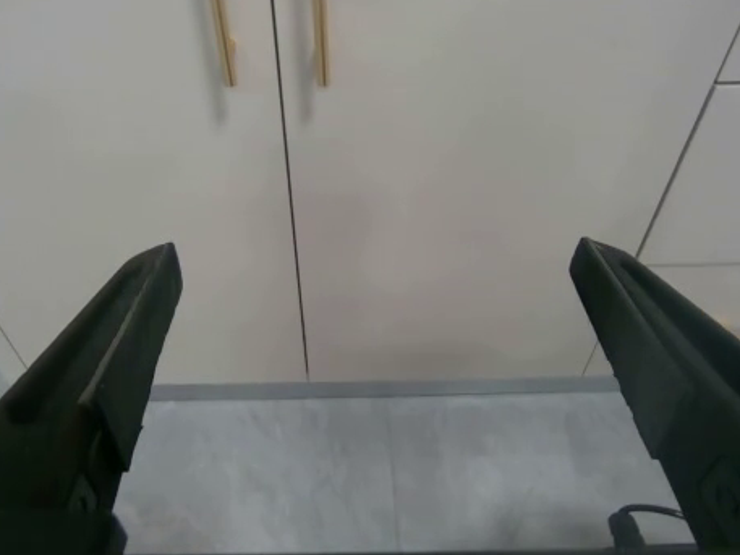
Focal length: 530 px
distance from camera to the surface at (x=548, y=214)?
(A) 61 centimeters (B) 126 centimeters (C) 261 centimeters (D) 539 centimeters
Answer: A
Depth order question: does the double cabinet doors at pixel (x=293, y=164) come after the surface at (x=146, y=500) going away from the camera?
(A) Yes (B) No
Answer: B
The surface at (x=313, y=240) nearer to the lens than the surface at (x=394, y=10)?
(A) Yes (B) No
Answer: B
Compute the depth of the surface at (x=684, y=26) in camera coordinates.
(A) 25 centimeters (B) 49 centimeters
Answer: B
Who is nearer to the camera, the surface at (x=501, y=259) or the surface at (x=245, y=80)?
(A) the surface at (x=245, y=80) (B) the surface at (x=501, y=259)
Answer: A
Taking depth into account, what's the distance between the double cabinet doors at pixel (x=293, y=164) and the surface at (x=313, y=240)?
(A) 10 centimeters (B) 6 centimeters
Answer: A
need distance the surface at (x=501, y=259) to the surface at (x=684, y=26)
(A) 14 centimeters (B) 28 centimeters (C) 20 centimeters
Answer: B
